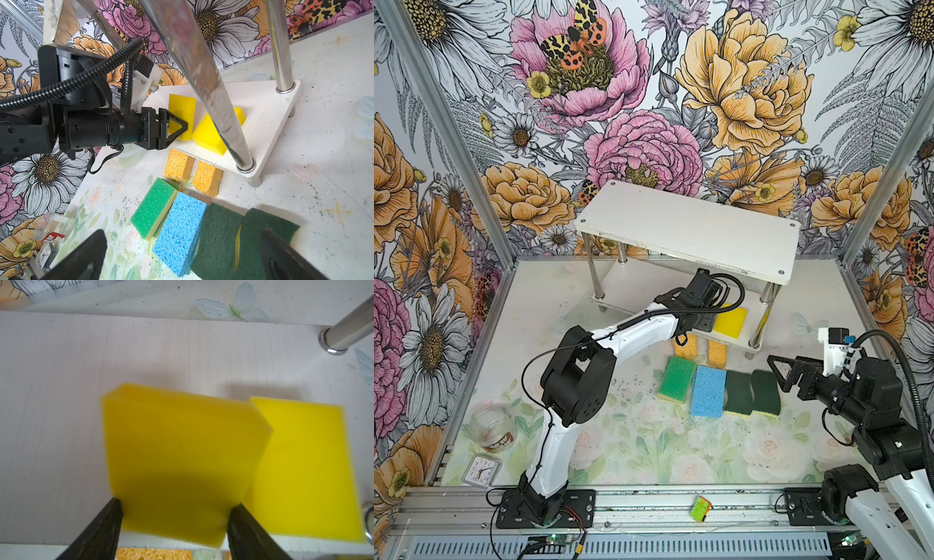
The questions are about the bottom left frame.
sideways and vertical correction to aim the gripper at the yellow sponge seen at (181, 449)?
0.4 centimeters right, 4.4 centimeters up.
